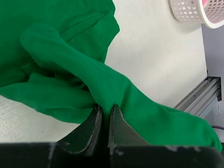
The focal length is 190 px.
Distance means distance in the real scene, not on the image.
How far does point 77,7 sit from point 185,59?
0.34 metres

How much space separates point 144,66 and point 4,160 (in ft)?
1.30

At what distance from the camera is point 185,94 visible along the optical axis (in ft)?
1.75

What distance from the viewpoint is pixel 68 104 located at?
168 millimetres

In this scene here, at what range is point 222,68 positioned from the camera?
63.7 cm

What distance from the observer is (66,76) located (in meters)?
0.20

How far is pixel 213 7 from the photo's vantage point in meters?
0.53

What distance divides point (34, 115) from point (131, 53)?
0.22 meters

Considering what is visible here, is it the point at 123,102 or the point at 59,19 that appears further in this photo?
the point at 59,19

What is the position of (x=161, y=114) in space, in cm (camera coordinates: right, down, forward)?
(4.7, 3.0, 18.0)

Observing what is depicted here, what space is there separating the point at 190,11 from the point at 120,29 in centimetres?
17.3

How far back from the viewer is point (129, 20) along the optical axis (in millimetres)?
371

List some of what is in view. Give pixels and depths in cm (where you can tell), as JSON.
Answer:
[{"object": "green t-shirt", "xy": [59, 60]}, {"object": "white lattice basket", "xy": [188, 3], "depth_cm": 40.3}]

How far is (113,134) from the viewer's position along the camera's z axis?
0.280 ft

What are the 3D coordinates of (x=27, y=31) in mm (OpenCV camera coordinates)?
(-108, -67, 241)

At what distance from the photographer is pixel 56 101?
6.99 inches

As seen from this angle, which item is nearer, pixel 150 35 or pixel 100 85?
pixel 100 85

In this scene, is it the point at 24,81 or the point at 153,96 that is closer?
the point at 24,81
